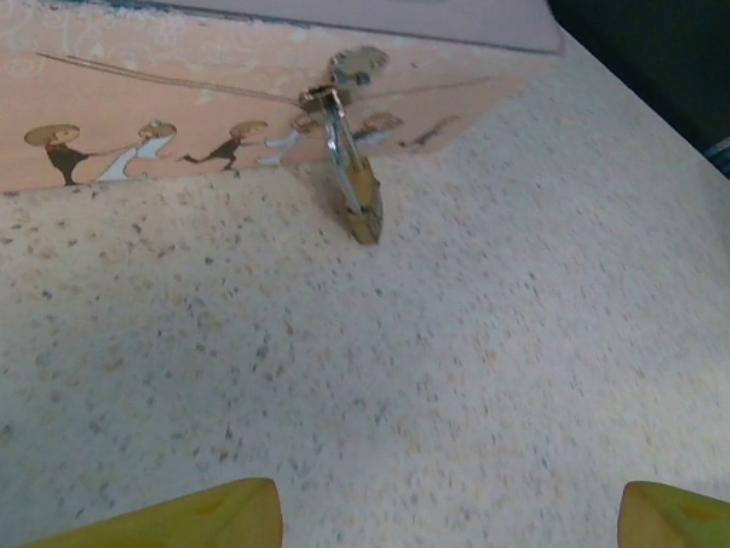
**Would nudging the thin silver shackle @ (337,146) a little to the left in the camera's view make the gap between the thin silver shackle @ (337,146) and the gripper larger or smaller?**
Larger.

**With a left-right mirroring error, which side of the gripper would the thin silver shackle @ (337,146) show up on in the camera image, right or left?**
Right.

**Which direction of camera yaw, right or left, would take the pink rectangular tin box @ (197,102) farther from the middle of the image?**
Right.

